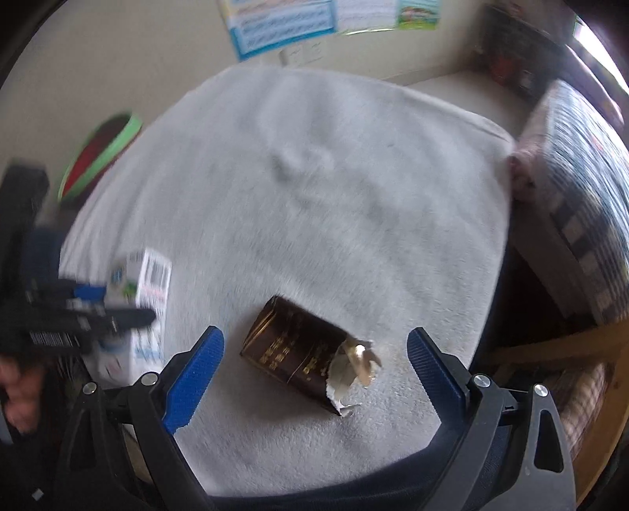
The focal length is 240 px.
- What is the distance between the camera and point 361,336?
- 0.159m or so.
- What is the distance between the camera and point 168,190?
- 0.233m or so.
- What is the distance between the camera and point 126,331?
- 0.132m or so.
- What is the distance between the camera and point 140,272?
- 0.149m or so.
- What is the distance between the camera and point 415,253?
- 0.178m or so.
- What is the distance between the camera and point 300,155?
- 0.228m or so.
